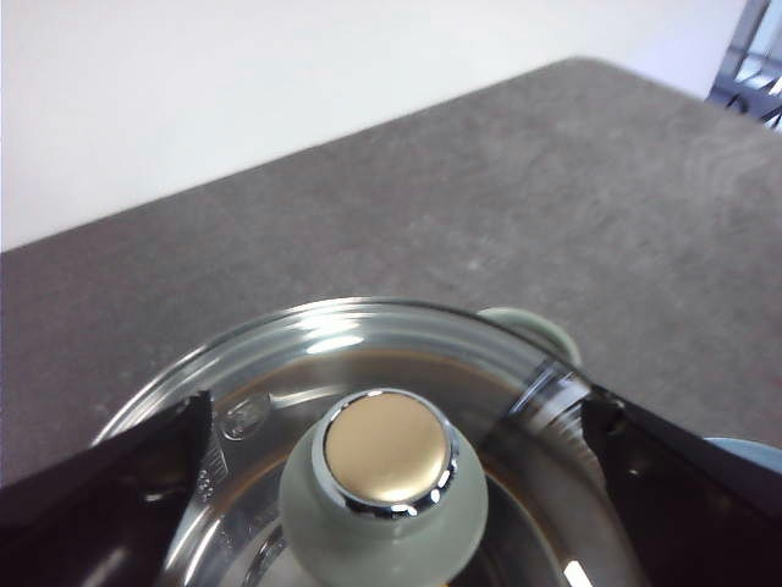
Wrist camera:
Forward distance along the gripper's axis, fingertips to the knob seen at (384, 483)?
About 2.8 cm, forward only.
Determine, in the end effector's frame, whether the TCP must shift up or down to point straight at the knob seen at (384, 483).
Move down.
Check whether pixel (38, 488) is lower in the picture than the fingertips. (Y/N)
Y.
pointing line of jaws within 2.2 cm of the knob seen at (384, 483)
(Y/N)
N
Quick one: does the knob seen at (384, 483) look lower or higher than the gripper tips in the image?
The knob seen at (384, 483) is lower in the image.
